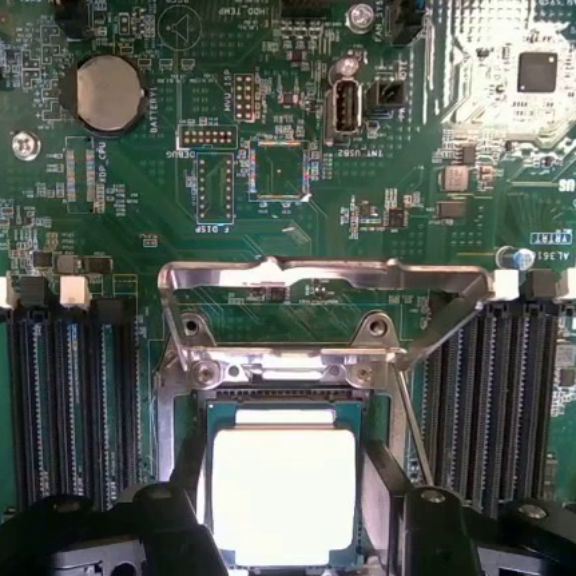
To fit around the coin battery, the fingers should spread 0.018 metres.
Measured from the camera, the coin battery is 0.143 metres away.
The range from the camera to the green circuit board is 0.151 metres.
